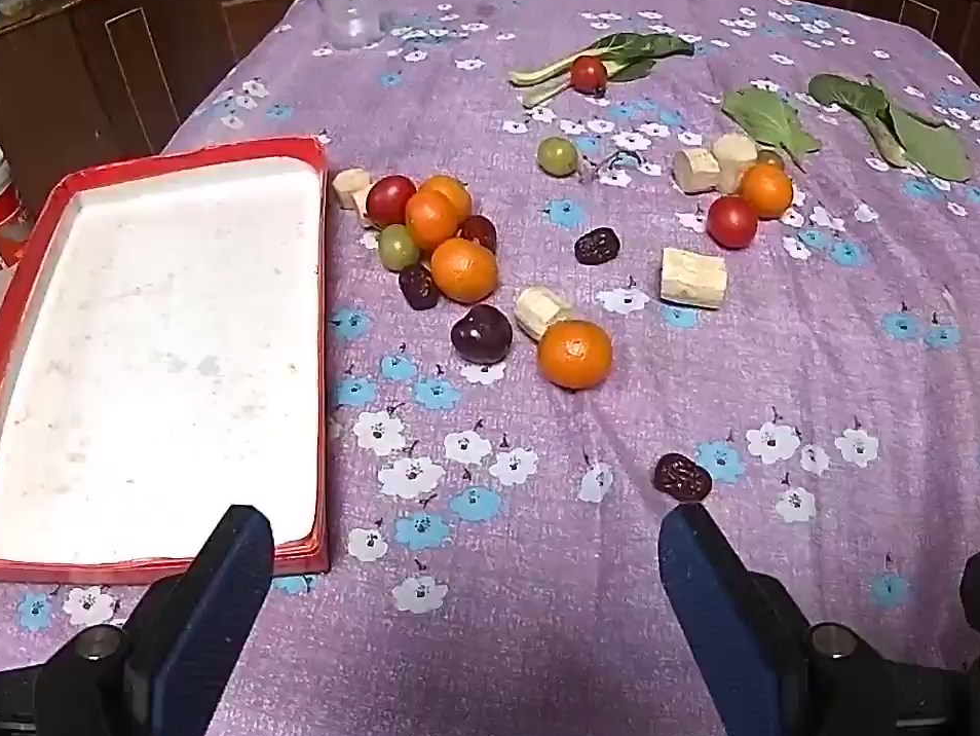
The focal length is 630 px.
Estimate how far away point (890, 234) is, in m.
0.350
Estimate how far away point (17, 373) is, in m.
0.315
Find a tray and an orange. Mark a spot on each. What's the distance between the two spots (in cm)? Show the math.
Tray: at (150, 370), depth: about 32.0 cm
Orange: at (573, 352), depth: about 28.9 cm
Difference across the image: about 22.4 cm
Depth difference = 32.0 - 28.9 = 3.1 cm
Distance = sqrt(difference across the image^2 + depth difference^2) = sqrt(22.4^2 + 3.1^2) = 22.6 cm
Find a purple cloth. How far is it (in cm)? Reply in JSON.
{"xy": [927, 370], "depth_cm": 28.8}
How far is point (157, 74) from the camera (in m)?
1.394
